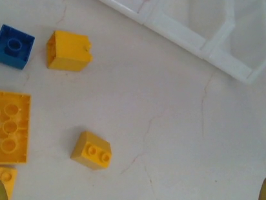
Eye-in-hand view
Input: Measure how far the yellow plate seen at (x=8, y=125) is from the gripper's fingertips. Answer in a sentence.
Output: The Euclidean distance from the gripper fingertips to the yellow plate seen at (x=8, y=125) is 17.1 cm.
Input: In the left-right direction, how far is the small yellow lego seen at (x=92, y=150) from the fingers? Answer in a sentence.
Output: Measured left/right from the fingertips, the small yellow lego seen at (x=92, y=150) sits 3.8 cm to the left.
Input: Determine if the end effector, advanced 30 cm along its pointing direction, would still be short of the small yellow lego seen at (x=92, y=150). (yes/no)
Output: No.
